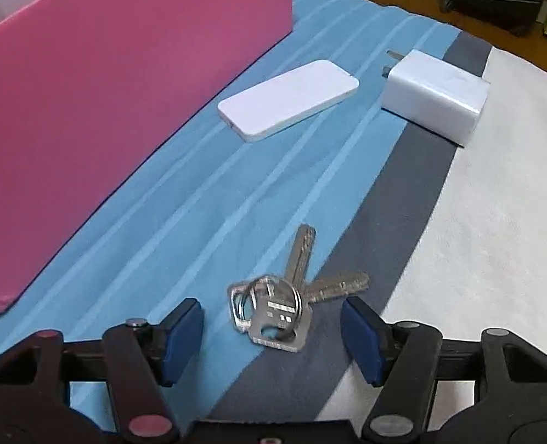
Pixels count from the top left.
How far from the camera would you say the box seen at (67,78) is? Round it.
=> 14 cm
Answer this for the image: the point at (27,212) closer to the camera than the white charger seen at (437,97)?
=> Yes
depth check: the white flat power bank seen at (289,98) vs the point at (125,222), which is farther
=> The white flat power bank seen at (289,98)
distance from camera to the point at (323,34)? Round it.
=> 29 cm
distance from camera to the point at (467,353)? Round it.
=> 9 cm
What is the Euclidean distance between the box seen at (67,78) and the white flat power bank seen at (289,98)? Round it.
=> 13 cm
